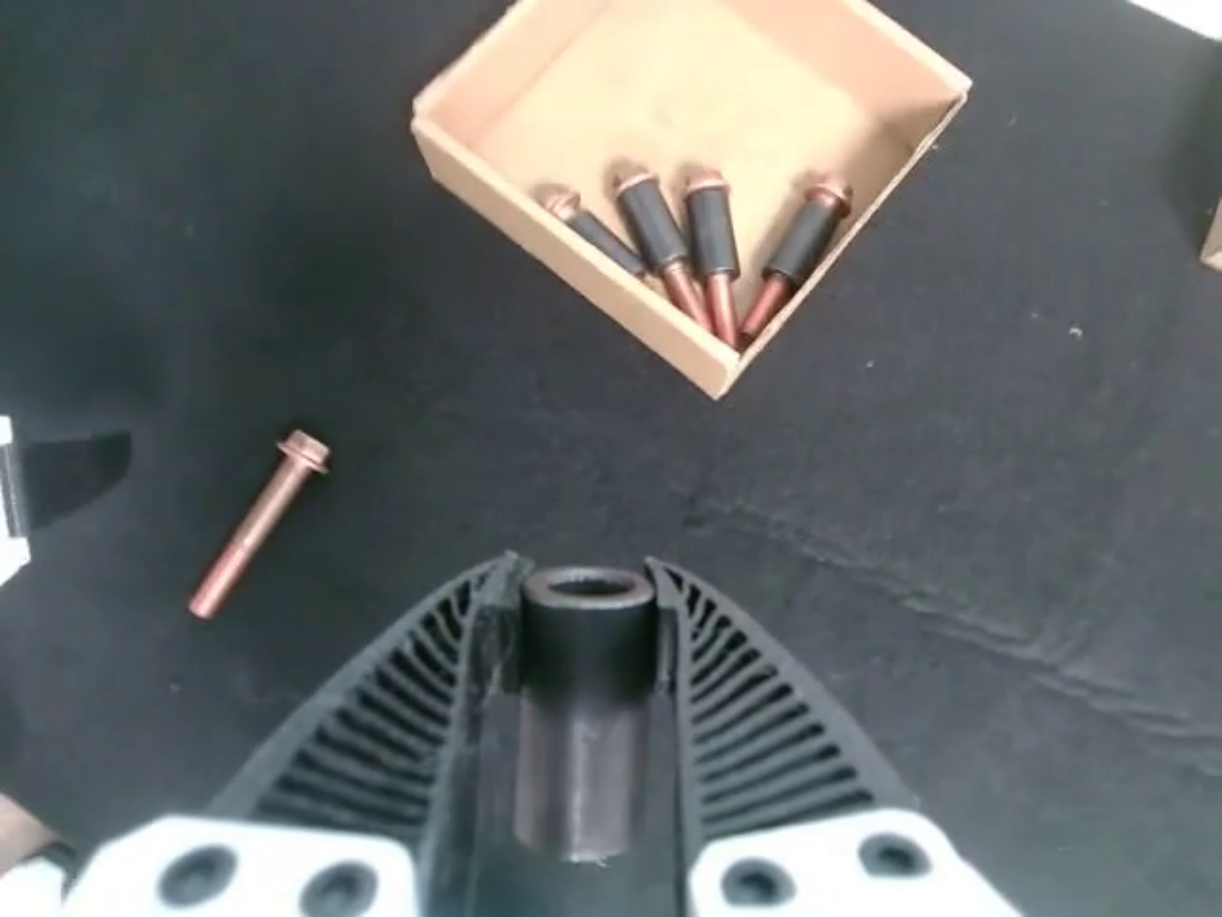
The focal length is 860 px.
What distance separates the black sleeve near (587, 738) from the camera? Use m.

0.125

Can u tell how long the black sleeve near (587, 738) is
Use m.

0.043

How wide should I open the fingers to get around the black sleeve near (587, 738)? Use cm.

1.9

